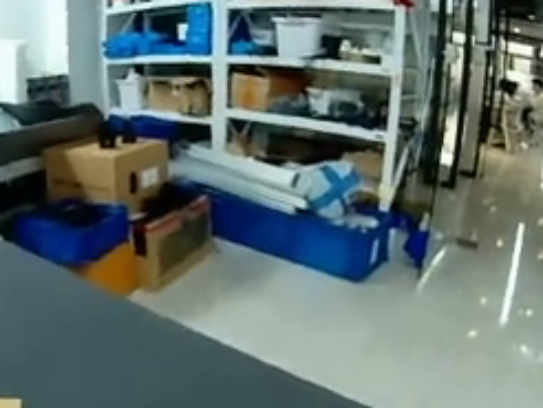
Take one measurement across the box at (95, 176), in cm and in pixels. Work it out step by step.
Actual span ≈ 60.8 cm
Endpoints: (48, 179), (167, 174)
Apparent span = √((167 - 48)² + (179 - 174)²) = 119 px
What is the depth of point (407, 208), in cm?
255.1
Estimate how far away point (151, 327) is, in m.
0.599
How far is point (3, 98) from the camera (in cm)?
295.6
